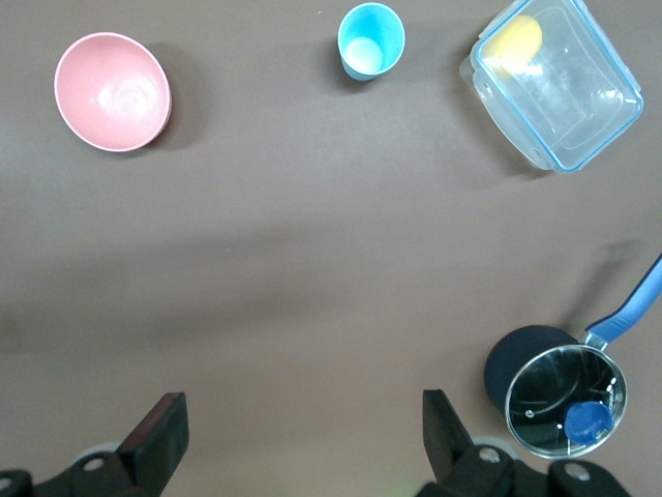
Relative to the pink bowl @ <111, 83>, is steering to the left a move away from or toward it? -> toward
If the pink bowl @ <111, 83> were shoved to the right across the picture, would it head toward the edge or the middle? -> the middle
